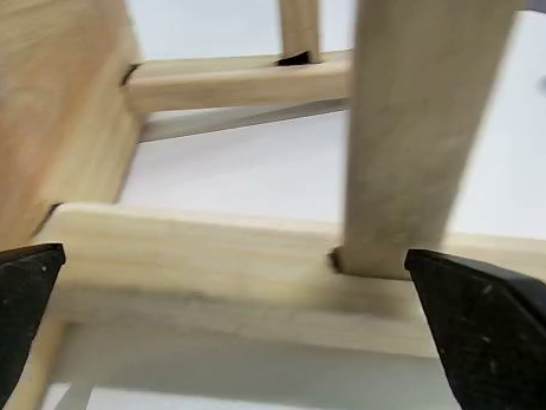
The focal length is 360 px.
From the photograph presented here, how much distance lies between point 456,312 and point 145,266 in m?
0.081

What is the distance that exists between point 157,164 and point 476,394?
0.201 meters

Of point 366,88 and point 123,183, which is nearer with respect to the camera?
point 366,88

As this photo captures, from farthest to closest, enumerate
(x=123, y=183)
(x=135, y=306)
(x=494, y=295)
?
(x=123, y=183) → (x=135, y=306) → (x=494, y=295)

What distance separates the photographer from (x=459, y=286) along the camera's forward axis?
0.261ft

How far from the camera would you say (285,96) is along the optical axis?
0.259 m

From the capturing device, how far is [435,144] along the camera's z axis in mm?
88

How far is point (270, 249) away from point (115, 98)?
0.556ft

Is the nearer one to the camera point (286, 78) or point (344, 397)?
point (344, 397)

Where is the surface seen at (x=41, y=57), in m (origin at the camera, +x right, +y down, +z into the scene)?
(-0.098, -0.063, 0.149)

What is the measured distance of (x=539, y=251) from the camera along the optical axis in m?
0.112

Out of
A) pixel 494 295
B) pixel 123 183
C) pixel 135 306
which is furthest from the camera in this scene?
pixel 123 183

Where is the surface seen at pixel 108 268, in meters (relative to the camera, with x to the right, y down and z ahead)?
(-0.050, 0.019, 0.104)

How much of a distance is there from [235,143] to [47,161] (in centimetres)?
12.2

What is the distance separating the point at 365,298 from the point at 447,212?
0.032m

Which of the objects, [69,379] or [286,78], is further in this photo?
[286,78]

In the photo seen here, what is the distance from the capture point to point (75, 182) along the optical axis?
15.8 cm

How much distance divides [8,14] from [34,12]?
21 millimetres

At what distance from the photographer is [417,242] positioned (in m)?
0.108

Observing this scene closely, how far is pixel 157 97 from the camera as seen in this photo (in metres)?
0.246

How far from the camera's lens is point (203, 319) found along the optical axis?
0.111 meters

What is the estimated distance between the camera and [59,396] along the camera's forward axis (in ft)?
0.368

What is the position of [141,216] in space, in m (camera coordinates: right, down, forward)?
(-0.044, 0.004, 0.115)
